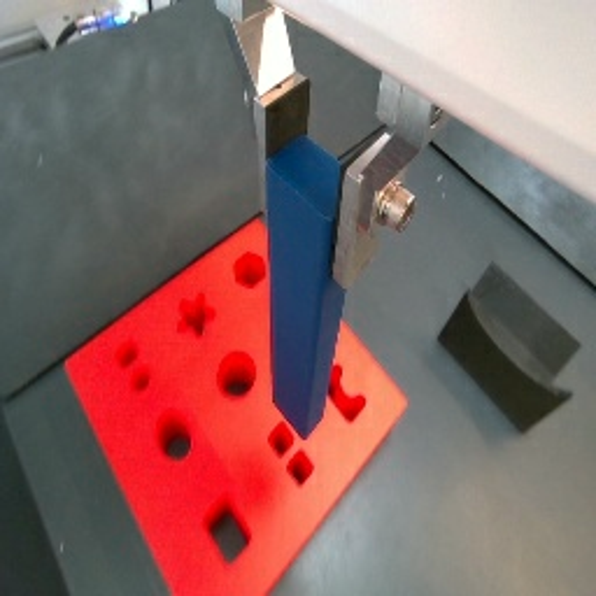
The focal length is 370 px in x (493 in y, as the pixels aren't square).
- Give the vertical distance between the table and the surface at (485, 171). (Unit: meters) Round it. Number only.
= 0.02
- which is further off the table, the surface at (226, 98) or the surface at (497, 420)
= surface at (226, 98)
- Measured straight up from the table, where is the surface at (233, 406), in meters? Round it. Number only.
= 0.05
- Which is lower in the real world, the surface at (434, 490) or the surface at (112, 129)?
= surface at (434, 490)
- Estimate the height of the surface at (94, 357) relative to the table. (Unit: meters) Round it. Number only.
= 0.05
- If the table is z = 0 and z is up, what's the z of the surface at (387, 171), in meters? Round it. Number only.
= 0.29
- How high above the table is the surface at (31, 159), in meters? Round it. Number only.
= 0.11
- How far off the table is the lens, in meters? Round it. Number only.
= 0.36
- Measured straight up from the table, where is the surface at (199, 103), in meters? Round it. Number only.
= 0.10
